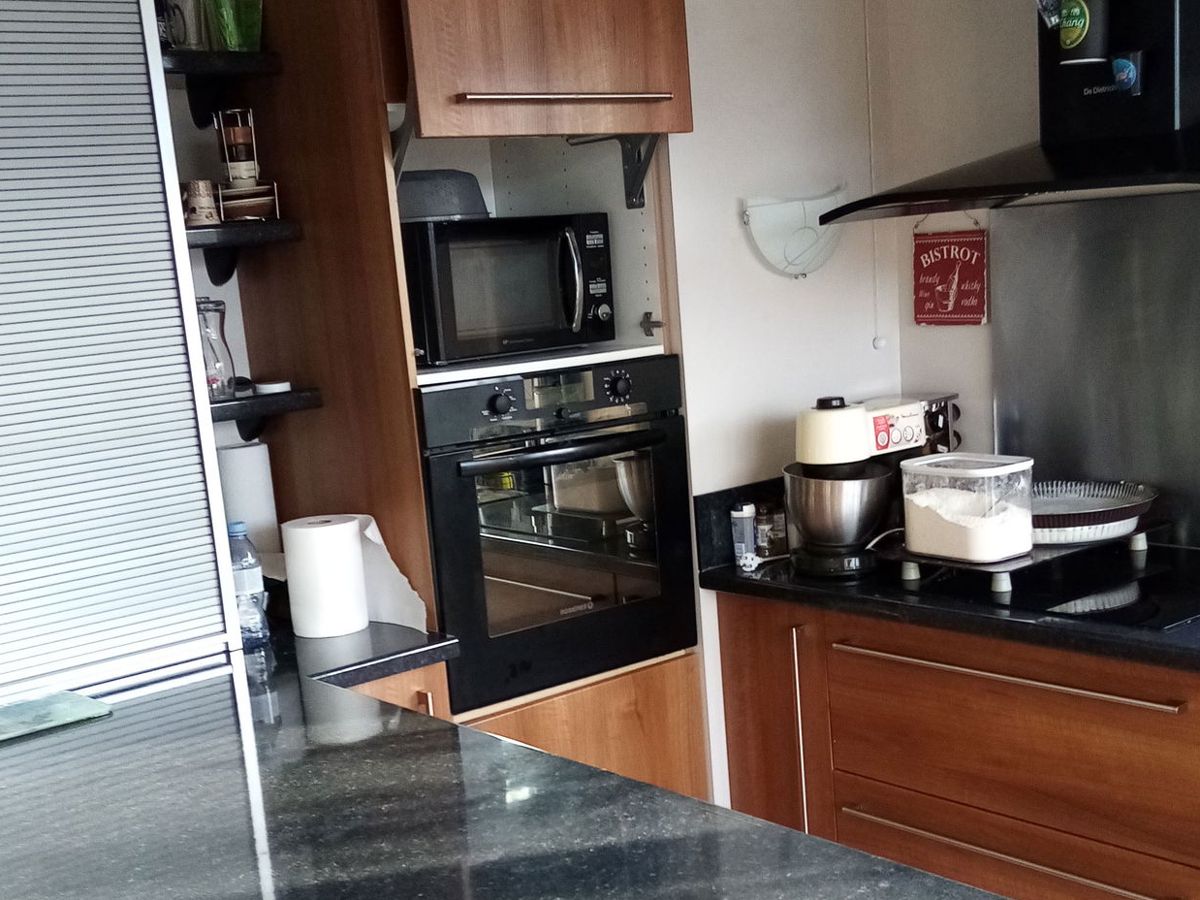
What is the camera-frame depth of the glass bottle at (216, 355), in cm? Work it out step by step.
Opposite edges: (208, 296), (223, 399)
True span across the line of sight ≈ 19.7 cm
Span in pixels = √((223 − 208)² + (399 − 296)²) = 104 px
Focal length ≈ 1550 px
Distance from the camera = focal length × true span / span in pixels = 1550 × 19.7 / 104 = 293.6 cm
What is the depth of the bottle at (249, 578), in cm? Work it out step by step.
Opposite edges: (241, 522), (257, 646)
True span across the line of sight ≈ 23.7 cm
Span in pixels = √((257 − 241)² + (646 − 522)²) = 125 px
Distance from the camera = focal length × true span / span in pixels = 1550 × 23.7 / 125 = 293.9 cm
